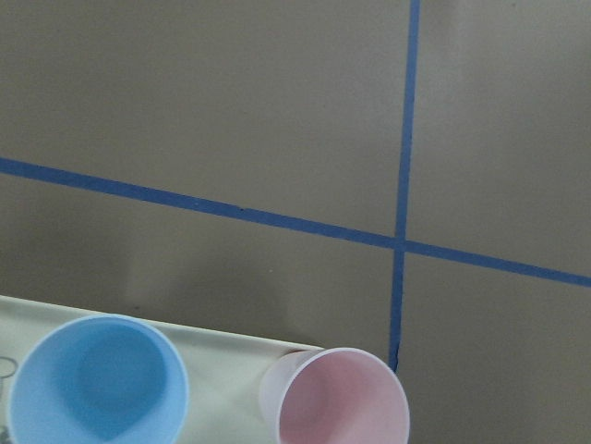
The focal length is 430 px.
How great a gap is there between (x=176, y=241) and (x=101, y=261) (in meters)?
0.049

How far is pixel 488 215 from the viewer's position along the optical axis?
1.272ft

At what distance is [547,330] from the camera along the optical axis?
38.4 cm

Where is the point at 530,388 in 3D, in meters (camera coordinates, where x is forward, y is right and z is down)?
(0.367, 0.201, 0.141)

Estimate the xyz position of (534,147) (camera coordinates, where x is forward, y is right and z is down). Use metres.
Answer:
(0.421, 0.234, -0.075)

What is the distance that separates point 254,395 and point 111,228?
0.482 feet

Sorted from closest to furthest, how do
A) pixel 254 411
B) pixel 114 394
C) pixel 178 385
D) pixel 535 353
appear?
pixel 178 385, pixel 114 394, pixel 254 411, pixel 535 353

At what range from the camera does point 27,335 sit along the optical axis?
0.259m

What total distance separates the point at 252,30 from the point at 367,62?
10.3 cm

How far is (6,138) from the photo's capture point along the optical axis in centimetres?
27.6

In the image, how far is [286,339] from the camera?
1.009 ft

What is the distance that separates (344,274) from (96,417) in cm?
19.1

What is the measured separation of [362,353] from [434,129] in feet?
0.775

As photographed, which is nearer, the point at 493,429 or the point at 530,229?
the point at 493,429

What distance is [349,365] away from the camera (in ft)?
0.871

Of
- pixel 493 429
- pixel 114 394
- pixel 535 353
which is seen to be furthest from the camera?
pixel 535 353

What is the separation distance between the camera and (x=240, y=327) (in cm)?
29.9

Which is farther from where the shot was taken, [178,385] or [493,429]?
[493,429]

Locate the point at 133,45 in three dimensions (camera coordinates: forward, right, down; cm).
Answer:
(31.3, -11.9, -13.0)

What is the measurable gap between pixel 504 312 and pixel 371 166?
17.3cm

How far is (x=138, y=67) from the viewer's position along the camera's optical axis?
312 millimetres

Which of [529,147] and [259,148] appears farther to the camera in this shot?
[529,147]

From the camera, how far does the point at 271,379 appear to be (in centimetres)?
26.3
